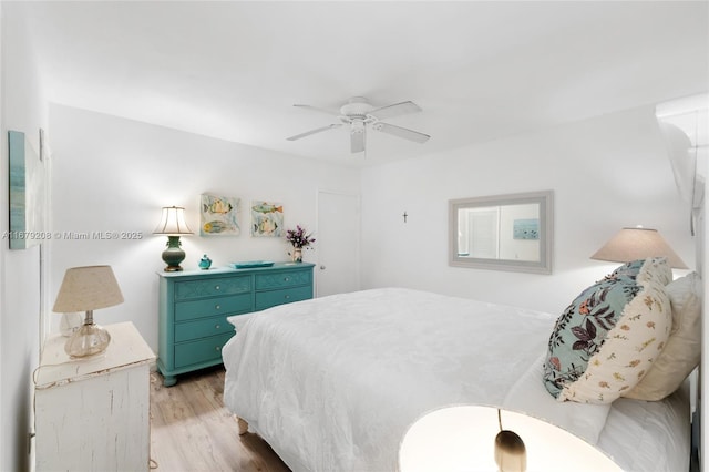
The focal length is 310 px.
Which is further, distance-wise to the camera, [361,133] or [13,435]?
[361,133]

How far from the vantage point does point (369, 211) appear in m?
4.89

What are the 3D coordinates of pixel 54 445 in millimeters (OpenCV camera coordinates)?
(-1254, 879, 1279)

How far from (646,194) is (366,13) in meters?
2.67

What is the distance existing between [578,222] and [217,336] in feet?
12.0

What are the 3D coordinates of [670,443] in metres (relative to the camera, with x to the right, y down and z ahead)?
(0.90, 0.59, 0.87)

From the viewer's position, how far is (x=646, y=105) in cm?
252

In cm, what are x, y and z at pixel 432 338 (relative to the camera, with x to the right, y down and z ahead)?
(41, 54, 161)

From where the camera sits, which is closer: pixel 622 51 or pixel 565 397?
pixel 565 397

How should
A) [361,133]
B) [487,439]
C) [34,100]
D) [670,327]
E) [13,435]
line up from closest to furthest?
[487,439], [670,327], [13,435], [34,100], [361,133]

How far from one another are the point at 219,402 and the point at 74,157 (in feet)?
8.02

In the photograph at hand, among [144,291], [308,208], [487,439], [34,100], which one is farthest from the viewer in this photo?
[308,208]

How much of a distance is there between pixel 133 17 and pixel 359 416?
2.16 metres

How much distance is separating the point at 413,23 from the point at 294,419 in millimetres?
2077

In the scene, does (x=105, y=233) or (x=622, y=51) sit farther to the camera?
(x=105, y=233)

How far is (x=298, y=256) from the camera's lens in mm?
3914

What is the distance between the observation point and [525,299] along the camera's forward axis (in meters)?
3.20

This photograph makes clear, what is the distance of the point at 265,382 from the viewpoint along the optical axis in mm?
1734

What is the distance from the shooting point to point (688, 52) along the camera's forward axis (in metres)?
1.80

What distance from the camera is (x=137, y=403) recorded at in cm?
149

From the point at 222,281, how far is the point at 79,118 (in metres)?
1.88

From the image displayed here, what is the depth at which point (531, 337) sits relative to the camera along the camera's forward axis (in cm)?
162

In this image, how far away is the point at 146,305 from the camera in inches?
118
